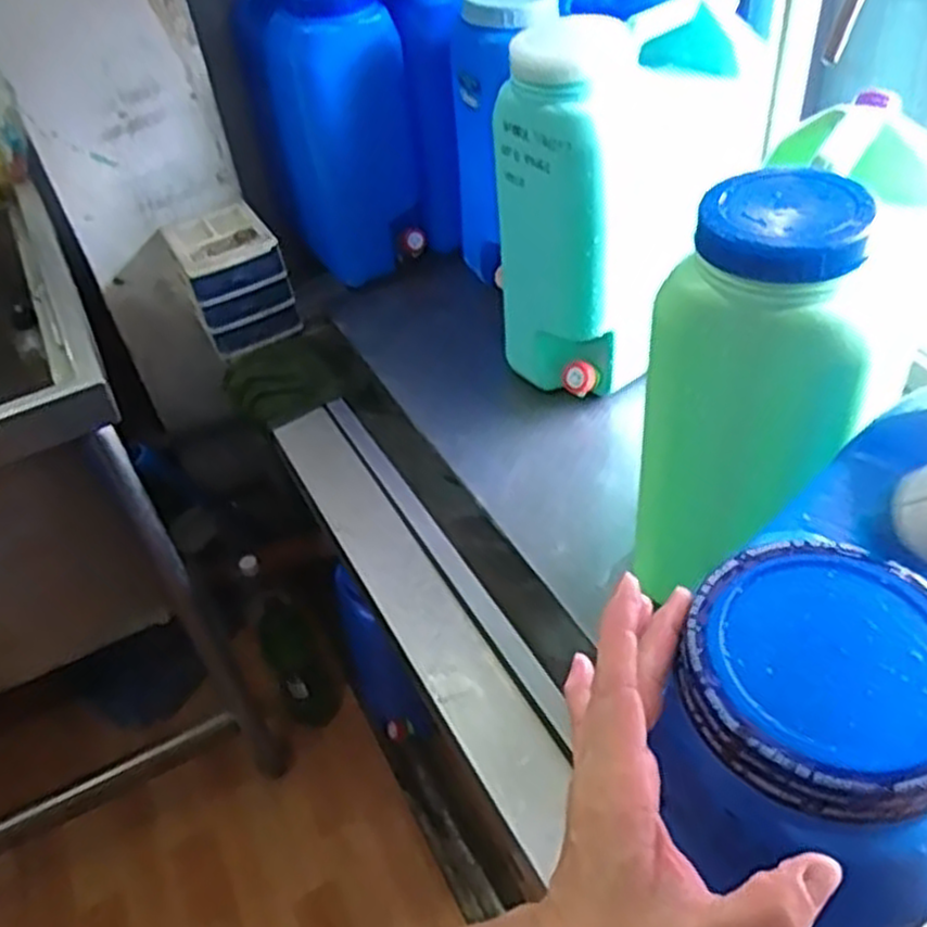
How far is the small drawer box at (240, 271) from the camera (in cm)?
129.7
